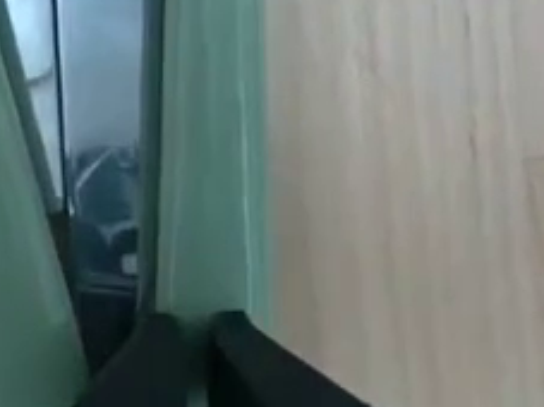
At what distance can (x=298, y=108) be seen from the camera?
0.094m

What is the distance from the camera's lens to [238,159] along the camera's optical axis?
3.66 inches

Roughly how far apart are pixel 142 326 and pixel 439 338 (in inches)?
1.54

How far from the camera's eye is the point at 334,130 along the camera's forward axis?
0.097 metres

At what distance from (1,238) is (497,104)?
63mm

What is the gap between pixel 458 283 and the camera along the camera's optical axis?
0.107 m

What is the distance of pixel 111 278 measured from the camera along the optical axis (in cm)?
9.5

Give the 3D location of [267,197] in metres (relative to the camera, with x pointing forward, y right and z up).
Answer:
(0.095, -0.001, 0.001)

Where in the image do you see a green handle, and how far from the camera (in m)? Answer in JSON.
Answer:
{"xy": [207, 135], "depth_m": 0.092}

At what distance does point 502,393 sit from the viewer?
11.1 centimetres

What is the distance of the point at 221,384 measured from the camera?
91 mm

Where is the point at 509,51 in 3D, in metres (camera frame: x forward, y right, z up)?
(0.102, 0.028, 0.019)

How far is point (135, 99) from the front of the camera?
9.4 centimetres
